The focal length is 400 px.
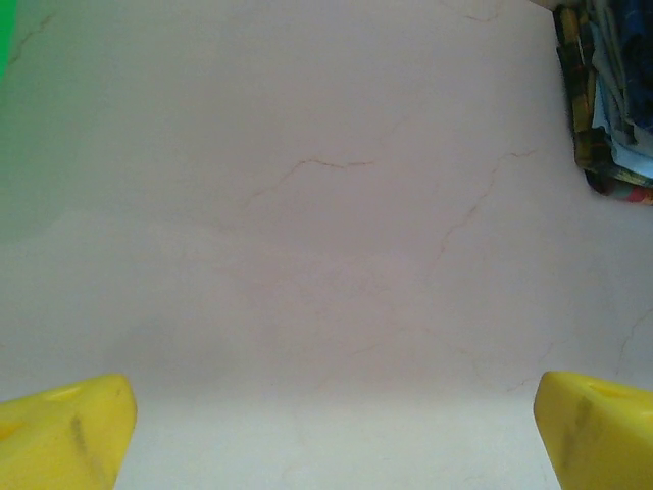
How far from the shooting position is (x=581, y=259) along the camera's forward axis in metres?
0.46

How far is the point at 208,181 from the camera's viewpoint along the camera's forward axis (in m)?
0.31

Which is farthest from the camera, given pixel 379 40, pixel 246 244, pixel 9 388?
pixel 379 40

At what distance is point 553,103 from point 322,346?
1.396 ft

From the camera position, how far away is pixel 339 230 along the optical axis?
1.136ft

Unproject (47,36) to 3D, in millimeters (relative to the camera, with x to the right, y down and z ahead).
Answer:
(-200, -149, 284)

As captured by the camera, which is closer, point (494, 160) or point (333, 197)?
point (333, 197)

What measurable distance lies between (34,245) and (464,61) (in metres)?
0.45

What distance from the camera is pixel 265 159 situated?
332 mm

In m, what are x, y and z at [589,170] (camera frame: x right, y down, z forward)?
(0.323, -0.090, 0.489)

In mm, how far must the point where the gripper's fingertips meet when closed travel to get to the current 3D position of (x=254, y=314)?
218

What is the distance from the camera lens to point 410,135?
39.8 centimetres

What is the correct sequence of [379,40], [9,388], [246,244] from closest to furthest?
[9,388] < [246,244] < [379,40]

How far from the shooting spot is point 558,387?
85 millimetres

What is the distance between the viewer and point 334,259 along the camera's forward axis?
1.112ft

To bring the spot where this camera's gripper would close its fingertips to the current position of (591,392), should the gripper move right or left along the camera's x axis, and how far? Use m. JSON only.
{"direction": "right", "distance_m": 0.050}

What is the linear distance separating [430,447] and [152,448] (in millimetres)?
221

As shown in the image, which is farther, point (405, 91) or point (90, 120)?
point (405, 91)

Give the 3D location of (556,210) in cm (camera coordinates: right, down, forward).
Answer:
(26.7, -3.9, 46.3)

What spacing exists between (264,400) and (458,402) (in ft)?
0.59

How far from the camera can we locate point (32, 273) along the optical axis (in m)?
0.25

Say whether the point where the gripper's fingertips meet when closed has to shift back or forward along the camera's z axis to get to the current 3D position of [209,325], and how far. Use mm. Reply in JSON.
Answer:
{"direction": "forward", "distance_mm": 196}

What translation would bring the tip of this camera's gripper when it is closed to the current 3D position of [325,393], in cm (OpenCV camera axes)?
(-0.2, 8.2, 22.0)

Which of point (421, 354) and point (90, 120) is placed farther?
point (421, 354)

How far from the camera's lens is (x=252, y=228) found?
1.037 ft

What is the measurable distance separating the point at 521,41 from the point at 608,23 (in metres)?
0.10

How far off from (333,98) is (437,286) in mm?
199
